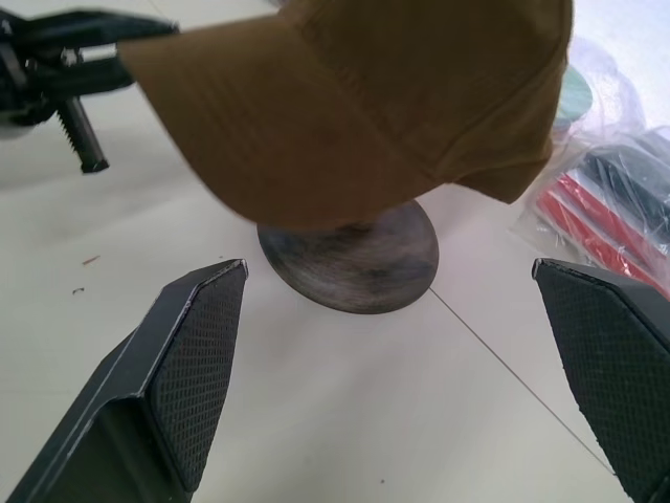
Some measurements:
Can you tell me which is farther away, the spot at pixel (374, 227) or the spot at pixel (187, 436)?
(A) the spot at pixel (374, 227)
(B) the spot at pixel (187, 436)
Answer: A
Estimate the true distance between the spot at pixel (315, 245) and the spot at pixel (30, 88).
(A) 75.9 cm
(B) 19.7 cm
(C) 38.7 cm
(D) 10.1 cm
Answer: B
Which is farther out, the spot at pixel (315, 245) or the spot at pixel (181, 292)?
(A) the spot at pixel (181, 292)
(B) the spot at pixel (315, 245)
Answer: B
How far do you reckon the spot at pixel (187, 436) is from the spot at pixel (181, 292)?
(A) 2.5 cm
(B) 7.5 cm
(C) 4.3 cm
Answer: A
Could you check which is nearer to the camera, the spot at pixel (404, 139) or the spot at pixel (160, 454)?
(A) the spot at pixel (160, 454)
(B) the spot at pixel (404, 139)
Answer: A
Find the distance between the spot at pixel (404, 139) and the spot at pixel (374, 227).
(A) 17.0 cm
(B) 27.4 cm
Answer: A
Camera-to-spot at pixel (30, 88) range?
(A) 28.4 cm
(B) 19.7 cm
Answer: B
